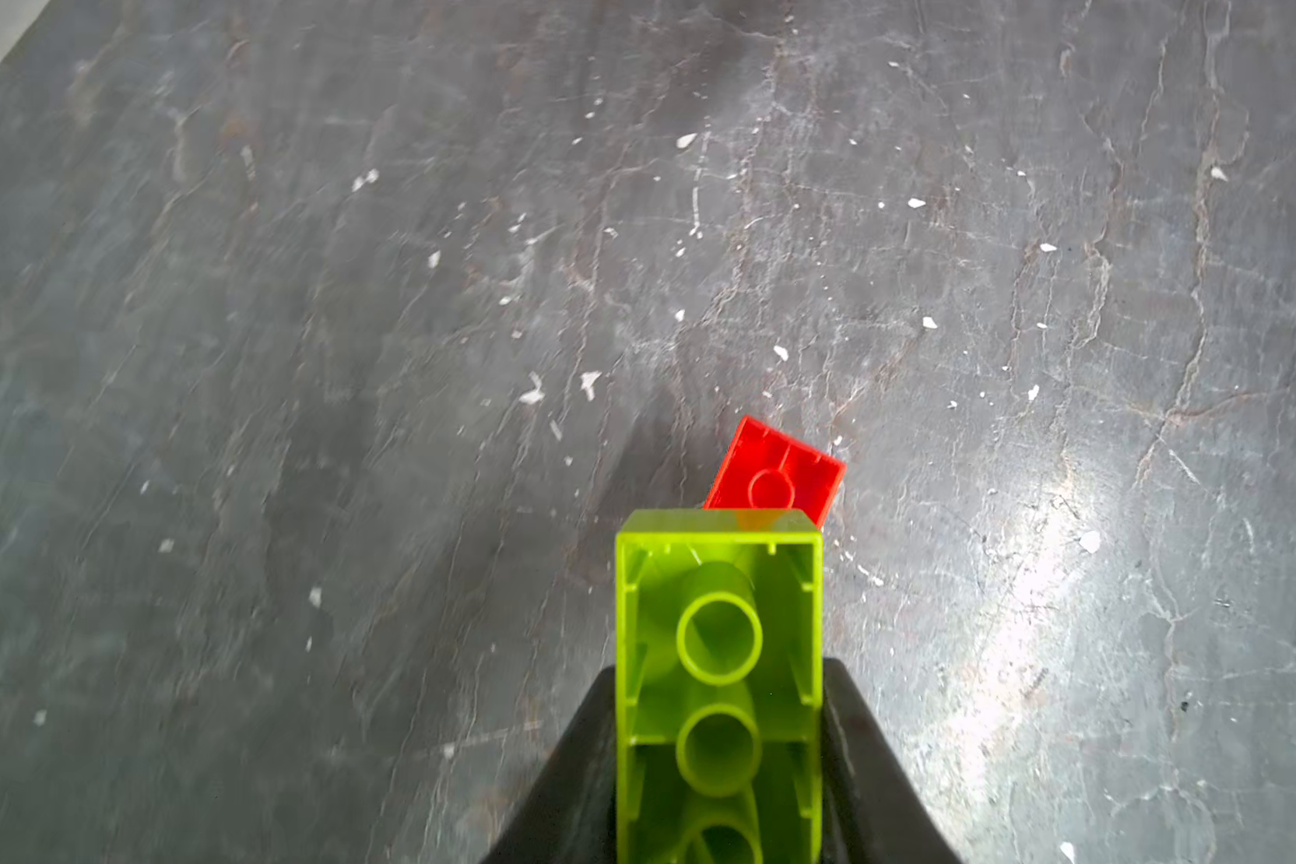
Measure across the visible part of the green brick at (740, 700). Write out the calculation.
Real size ~ 2.9 cm
Edges: (617, 700), (820, 700)
Size in the image = 820 - 617 = 203 px
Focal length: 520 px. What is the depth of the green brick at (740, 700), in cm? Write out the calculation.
Depth = focal length * real size / size in the image = 520 * 2.9 / 203 = 7.4 cm
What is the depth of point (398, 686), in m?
0.199
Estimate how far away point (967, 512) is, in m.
0.200
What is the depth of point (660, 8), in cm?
24.9
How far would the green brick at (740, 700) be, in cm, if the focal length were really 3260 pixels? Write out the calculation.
Depth = focal length * real size / size in the image = 3260 * 2.9 / 203 = 46.6 cm
